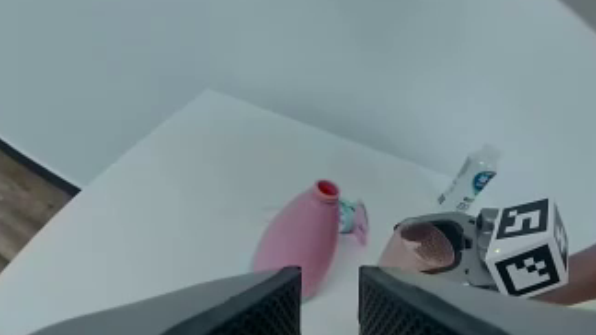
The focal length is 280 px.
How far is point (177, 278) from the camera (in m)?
0.254
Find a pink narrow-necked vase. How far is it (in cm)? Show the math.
Pixel: (300, 238)
Edge pixels: (276, 217), (334, 250)
Apparent size = sqrt((334 - 276)^2 + (250 - 217)^2) = 67 px
Physical size: about 6.5 cm
Depth = focal length * physical size / apparent size = 280 * 6.5 / 67 = 27.2 cm
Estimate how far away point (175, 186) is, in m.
0.360
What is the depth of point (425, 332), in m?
0.070
